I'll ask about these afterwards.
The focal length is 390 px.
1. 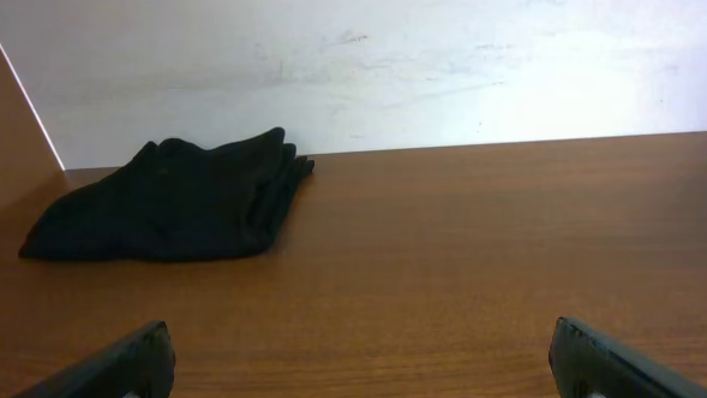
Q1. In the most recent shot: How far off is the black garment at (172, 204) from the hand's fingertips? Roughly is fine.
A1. 44 cm.

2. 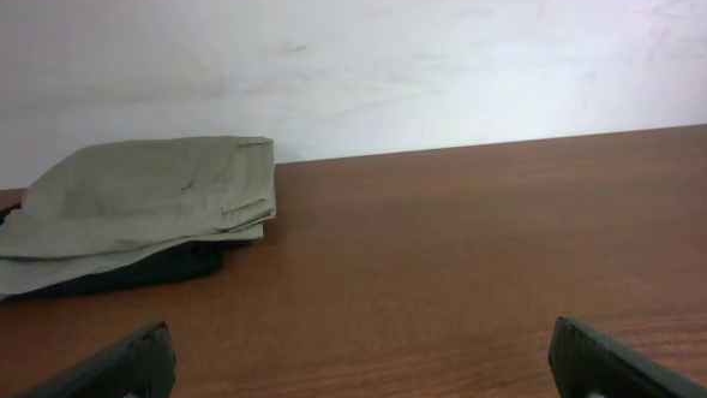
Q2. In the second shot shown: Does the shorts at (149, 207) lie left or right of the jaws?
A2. Left.

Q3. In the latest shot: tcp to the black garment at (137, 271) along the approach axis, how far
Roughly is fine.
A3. 24 cm.

